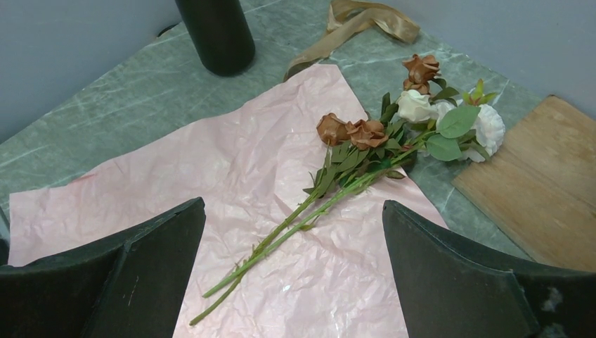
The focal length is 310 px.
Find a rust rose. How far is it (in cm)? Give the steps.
Position in the image: (332, 130)
Edge pixels: (319, 135), (345, 123)
Size in the image = √((345 − 319)² + (135 − 123)²) = 29 px
Real size ≈ 4.0 cm
Distance from the camera = focal length × real size / size in the image = 310 × 4.0 / 29 = 42.8 cm
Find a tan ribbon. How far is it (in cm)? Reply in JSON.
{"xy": [381, 15], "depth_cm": 53.5}
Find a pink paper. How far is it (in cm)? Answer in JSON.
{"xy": [237, 160], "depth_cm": 45.7}
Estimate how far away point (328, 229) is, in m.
0.407
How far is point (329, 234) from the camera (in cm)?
40.5
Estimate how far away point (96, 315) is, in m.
0.073
